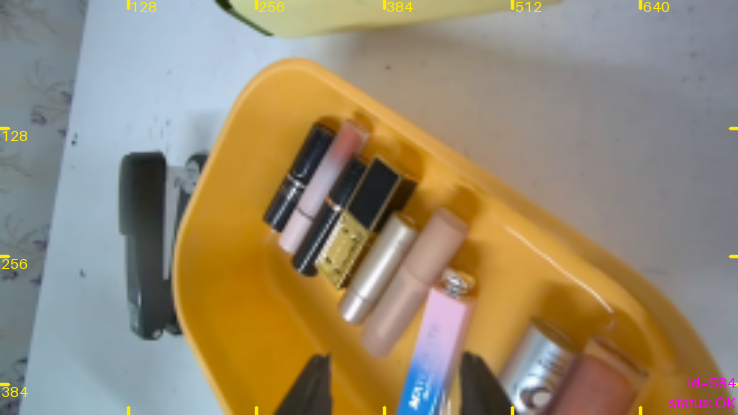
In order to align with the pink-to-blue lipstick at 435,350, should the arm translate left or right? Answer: Right.
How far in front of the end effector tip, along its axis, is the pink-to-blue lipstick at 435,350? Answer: 5.2 cm.
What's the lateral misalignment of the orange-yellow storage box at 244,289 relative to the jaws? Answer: Left: 10.3 cm.
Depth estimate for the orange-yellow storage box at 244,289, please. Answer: 23.7 cm.
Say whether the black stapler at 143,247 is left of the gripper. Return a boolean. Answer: True
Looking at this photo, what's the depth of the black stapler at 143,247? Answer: 27.5 cm.
